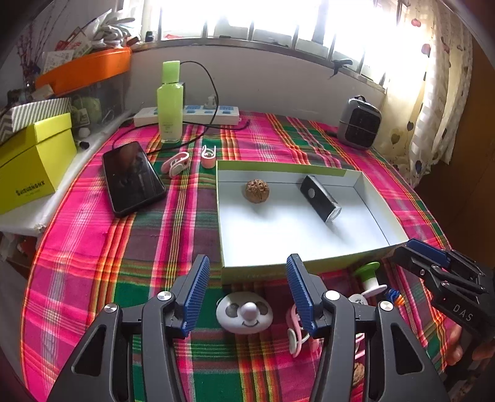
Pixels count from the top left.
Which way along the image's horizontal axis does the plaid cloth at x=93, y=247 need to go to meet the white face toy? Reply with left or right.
right

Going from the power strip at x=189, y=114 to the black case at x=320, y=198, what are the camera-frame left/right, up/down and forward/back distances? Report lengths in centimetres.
right by 22.3 cm, then down by 19.7 cm, then back by 14.2 cm

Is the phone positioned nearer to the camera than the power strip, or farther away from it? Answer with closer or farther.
closer

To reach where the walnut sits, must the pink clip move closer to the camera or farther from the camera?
farther

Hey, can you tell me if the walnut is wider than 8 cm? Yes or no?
no

